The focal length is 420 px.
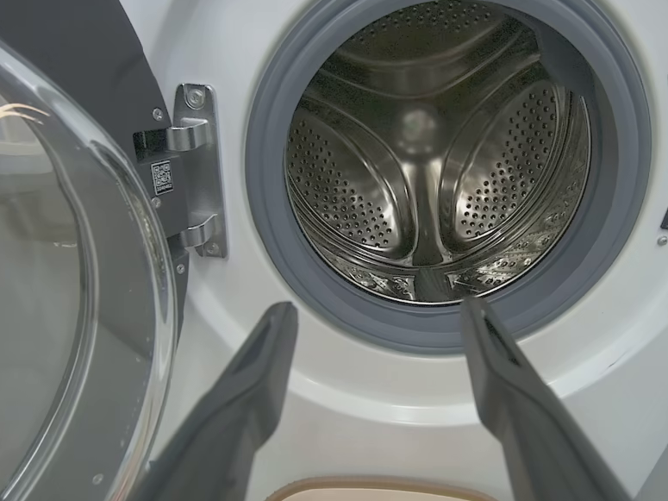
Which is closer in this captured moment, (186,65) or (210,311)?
(186,65)

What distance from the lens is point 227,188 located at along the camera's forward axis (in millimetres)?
340

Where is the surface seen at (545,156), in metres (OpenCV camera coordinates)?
(0.310, -0.139, 0.596)

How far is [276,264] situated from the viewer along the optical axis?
1.206ft

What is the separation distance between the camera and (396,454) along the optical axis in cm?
45.1

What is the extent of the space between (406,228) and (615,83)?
422 millimetres

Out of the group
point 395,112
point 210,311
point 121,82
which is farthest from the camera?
point 395,112

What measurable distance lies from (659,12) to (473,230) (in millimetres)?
432

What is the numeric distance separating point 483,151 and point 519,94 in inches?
3.65

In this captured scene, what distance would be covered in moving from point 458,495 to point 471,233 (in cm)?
37.4

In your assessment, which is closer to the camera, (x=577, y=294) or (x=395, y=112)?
(x=577, y=294)

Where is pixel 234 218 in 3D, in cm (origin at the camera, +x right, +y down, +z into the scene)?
(-8.0, -2.6, 35.2)

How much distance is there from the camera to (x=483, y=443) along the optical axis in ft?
1.424

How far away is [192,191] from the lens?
1.082ft

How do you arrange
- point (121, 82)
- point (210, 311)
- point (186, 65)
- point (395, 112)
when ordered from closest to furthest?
point (121, 82)
point (186, 65)
point (210, 311)
point (395, 112)

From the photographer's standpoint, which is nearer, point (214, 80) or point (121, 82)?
point (121, 82)

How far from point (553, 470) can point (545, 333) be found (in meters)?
0.371

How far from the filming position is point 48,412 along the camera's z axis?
0.249 m

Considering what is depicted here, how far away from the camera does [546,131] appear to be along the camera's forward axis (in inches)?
22.96

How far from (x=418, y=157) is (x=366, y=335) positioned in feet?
1.076

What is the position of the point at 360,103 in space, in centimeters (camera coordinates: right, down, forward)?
(3.5, -20.4, 58.3)

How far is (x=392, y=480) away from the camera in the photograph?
46.3 centimetres

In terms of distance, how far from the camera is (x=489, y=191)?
63.5 centimetres
